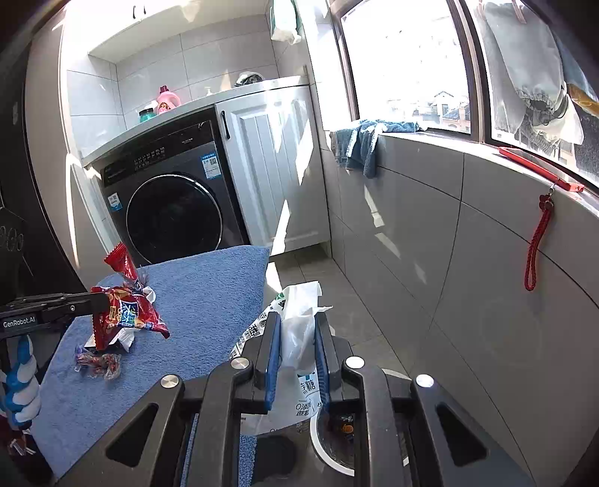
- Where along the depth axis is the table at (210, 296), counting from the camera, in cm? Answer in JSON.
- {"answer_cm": 42.9}
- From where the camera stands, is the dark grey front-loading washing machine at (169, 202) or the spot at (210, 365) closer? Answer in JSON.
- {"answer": "spot at (210, 365)"}
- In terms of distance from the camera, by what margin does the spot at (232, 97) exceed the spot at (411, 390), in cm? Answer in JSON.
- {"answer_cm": 67.3}
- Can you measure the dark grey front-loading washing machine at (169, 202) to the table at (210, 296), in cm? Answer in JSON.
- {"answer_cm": 66.0}
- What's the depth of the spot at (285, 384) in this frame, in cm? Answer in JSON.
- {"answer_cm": 11.3}
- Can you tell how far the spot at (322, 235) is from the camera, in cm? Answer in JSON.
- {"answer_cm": 119.4}
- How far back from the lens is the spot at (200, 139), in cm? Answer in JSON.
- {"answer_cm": 78.8}
